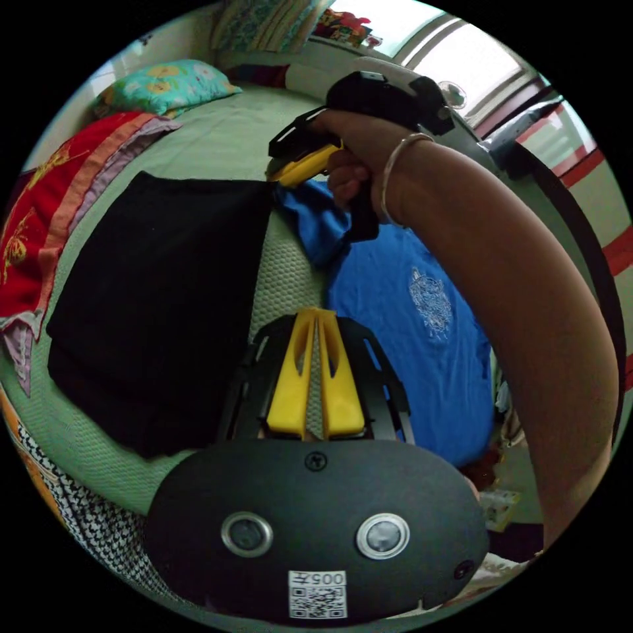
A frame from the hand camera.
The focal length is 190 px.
What's the camera depth reading for the point at x=330, y=273?
10.8 in
Find the distance between the point at x=313, y=287 and the camera.
10.3 in
Quick one: depth of the point at x=273, y=303?
9.3 in
